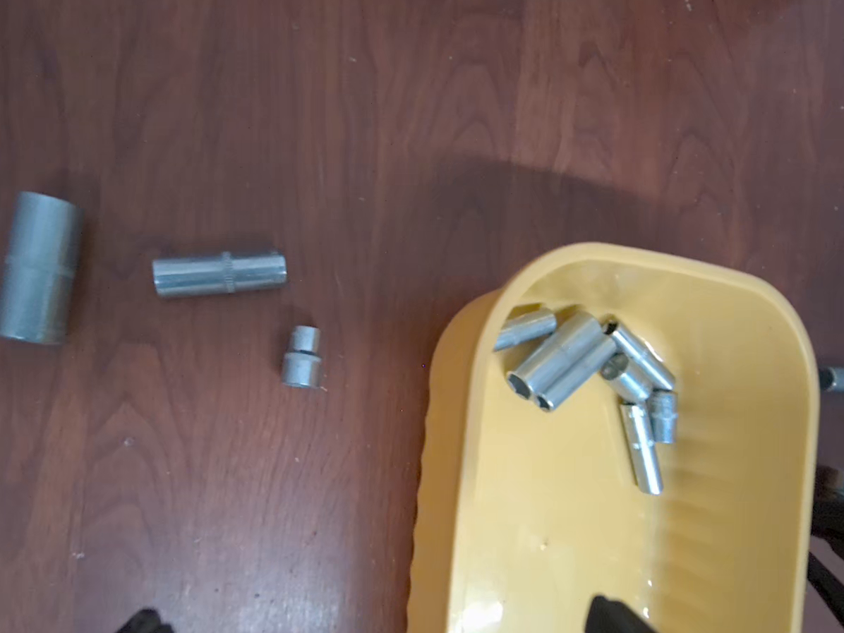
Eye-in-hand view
The off-center distance of the box at [622, 579] from the gripper centerline is 4.9 inches to the right.
The forward offset of the box at [622, 579] from the gripper's fingertips along the approach axis is 4.3 inches.
